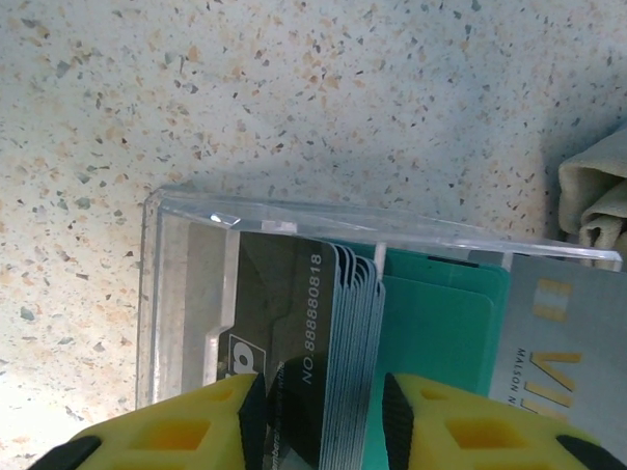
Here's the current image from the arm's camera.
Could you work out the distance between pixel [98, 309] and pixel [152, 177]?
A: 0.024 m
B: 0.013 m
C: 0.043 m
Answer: C: 0.043 m
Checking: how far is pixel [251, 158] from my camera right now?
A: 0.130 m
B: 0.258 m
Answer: A: 0.130 m
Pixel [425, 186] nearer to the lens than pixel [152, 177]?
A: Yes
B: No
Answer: B: No
